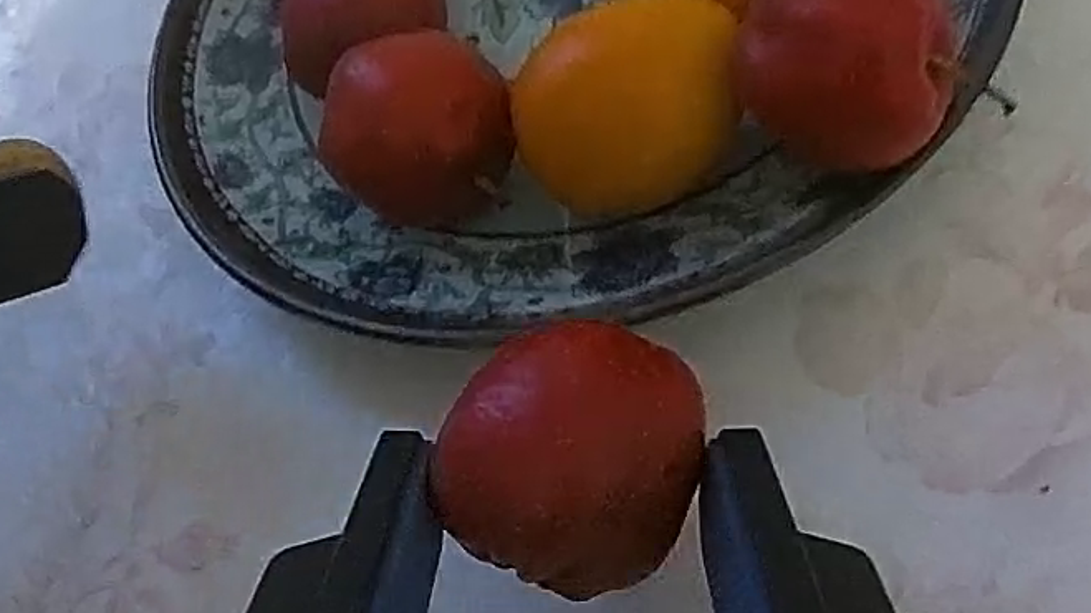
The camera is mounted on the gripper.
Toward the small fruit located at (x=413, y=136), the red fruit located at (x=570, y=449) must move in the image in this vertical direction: up.
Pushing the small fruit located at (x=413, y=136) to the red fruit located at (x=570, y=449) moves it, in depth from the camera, closer
